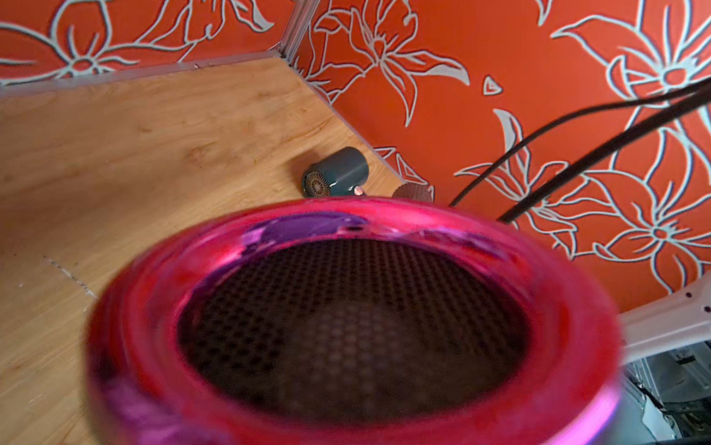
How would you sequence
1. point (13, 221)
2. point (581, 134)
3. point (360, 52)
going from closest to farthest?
point (13, 221) → point (581, 134) → point (360, 52)

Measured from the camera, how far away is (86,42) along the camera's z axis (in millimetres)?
395

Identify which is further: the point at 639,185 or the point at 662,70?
the point at 639,185

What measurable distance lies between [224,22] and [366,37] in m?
0.31

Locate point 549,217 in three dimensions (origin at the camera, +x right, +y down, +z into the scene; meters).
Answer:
(0.439, -0.013, 0.714)

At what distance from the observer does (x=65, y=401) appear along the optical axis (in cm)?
26.0

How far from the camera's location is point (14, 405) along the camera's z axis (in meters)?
0.24

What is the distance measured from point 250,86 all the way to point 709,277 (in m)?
0.72

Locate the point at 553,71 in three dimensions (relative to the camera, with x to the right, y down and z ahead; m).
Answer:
(0.378, -0.272, 0.580)

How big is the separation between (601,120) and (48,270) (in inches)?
33.27

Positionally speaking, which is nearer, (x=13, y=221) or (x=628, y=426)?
(x=13, y=221)

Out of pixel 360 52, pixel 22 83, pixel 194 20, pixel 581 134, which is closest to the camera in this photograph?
pixel 22 83

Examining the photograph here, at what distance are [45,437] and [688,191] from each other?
3.089ft

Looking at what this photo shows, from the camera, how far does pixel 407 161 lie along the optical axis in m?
0.80

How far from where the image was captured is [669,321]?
375 millimetres

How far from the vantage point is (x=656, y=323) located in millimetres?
384

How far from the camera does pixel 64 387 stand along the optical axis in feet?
0.86

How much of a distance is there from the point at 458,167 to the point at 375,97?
25.8 centimetres

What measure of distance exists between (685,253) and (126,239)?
956 millimetres

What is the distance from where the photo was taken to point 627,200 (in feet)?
2.08

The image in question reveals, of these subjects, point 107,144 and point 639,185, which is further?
point 639,185

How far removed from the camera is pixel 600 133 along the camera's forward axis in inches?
23.52

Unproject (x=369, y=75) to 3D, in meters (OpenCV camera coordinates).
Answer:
(0.034, -0.338, 0.731)
